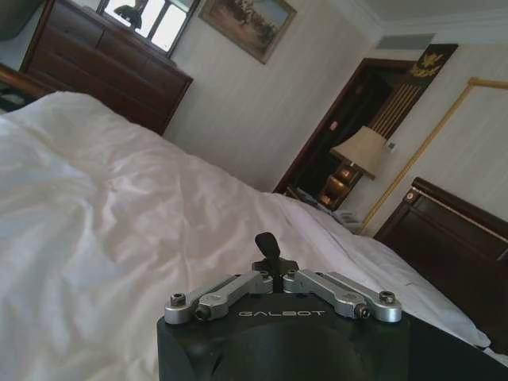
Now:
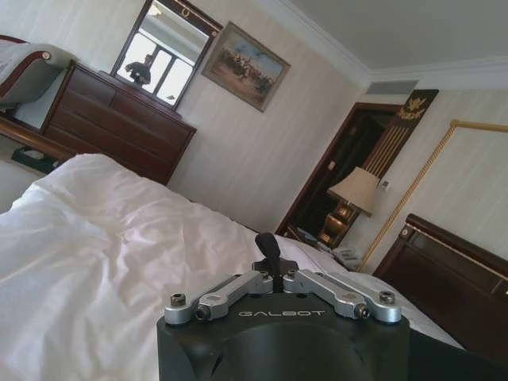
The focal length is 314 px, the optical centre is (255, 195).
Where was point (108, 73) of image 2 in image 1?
[94, 10]
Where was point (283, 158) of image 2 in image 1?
[284, 115]
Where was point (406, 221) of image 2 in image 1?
[412, 185]
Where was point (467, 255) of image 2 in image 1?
[475, 221]
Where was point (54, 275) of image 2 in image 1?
[21, 224]
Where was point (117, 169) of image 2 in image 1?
[104, 112]
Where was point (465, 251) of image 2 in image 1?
[473, 216]
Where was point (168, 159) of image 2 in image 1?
[162, 110]
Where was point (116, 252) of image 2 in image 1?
[102, 201]
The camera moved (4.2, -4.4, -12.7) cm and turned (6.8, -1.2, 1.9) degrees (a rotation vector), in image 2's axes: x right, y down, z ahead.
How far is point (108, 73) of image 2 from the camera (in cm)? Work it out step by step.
Match in image 1: (94, 10)
Lens distortion: small
With the camera's turn undone = (94, 10) rotated by (-6.8, 1.2, -1.9) degrees = (106, 64)
Shift in y = 64 - 73 = -9 px, too small to triangulate
Depth ≈ 299.6 cm
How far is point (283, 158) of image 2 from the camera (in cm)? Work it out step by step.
Match in image 1: (284, 115)
Lens distortion: small
With the camera's turn undone = (284, 115) rotated by (-6.8, 1.2, -1.9) degrees = (288, 153)
Shift in x = 288 - 283 = 5 px, too small to triangulate
Depth ≈ 378.5 cm
